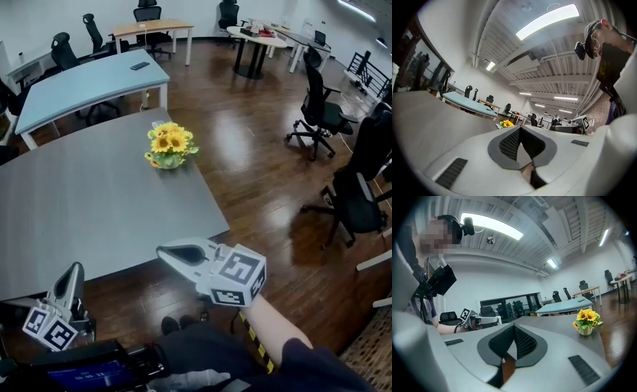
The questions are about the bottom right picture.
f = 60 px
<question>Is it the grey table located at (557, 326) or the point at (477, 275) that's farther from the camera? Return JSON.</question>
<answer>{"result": "point at (477, 275)"}</answer>
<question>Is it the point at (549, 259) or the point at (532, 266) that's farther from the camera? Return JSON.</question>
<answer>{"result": "point at (532, 266)"}</answer>
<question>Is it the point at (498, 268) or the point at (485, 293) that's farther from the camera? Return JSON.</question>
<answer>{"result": "point at (498, 268)"}</answer>
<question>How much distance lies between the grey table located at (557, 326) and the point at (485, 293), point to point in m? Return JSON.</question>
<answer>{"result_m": 1.83}</answer>
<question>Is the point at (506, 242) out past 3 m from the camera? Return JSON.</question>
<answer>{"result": false}</answer>
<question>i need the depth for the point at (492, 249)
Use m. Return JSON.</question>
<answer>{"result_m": 1.60}</answer>
